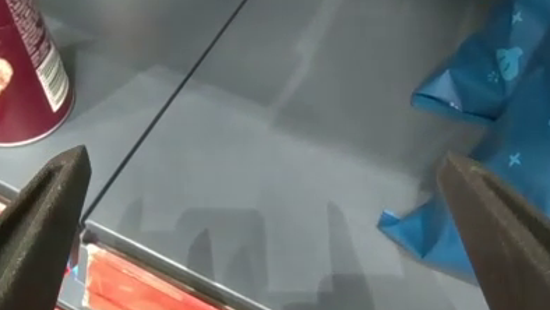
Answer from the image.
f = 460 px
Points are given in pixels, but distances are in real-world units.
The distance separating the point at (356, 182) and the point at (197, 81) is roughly 0.125 meters.
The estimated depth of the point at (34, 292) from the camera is 0.082 meters.
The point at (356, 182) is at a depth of 0.276 meters.
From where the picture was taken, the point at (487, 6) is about 0.385 meters away.
